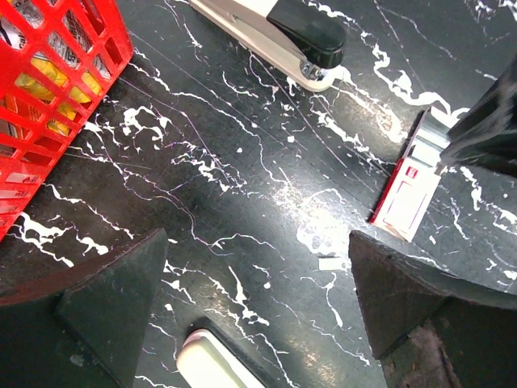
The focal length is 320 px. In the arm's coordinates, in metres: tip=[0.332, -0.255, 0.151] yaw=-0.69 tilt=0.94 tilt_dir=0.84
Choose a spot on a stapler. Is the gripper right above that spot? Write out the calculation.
Stapler: pixel (287, 32)
Going straight down, the gripper lands at: (248, 229)
Error right in the picture ≈ 0.028 m
Error up in the picture ≈ 0.153 m
Picture right, in the arm's axes = (cos(yaw), sin(yaw)) = (cos(-0.69), sin(-0.69)) = (0.771, -0.637)
Picture up, in the arm's axes = (-sin(yaw), cos(yaw)) = (0.637, 0.771)
Move = error right × picture right + error up × picture up = 0.028 × (0.771, -0.637) + 0.153 × (0.637, 0.771) = (0.119, 0.100) m
Target = tip + move = (0.332, -0.255) + (0.119, 0.100) = (0.451, -0.155) m
Distance to move = √(0.119² + 0.100²) = 0.155 m
Lined up (within 0.02 m)? 0.155 ≥ 0.02, so no
